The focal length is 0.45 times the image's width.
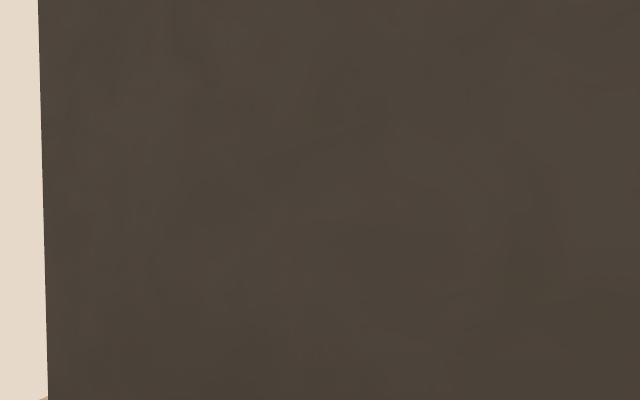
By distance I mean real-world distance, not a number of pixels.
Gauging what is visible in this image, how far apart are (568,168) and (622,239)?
0.561 ft

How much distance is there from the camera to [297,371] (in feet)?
2.877

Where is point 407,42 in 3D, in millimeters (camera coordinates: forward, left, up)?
(817, -239, 430)

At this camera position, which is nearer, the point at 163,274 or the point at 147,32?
the point at 163,274

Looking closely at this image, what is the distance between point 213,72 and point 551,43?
101.9cm

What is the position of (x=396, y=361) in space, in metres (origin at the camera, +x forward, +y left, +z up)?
(0.766, -0.196, -0.413)

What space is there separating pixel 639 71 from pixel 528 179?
0.291 m

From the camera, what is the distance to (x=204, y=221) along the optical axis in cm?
106.8

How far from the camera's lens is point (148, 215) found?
1.192 metres

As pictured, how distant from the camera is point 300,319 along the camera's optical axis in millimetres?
885

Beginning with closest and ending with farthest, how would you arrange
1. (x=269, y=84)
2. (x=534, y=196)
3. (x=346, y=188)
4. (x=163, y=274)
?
(x=534, y=196) < (x=346, y=188) < (x=269, y=84) < (x=163, y=274)

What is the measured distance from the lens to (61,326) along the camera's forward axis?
4.515 ft

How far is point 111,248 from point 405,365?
1233 mm

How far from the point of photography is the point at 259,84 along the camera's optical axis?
1.014 m

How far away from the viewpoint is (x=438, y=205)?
2.472 ft

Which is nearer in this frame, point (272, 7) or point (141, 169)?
point (272, 7)

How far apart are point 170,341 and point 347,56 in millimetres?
1149

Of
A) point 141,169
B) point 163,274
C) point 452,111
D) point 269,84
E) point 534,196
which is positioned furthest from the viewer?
point 141,169

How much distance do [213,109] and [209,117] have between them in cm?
3.3

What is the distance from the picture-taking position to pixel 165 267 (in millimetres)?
1131

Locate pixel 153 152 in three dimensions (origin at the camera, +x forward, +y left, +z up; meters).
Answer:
(1.208, 0.671, 0.192)

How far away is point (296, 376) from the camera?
2.877ft

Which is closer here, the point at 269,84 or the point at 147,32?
the point at 269,84
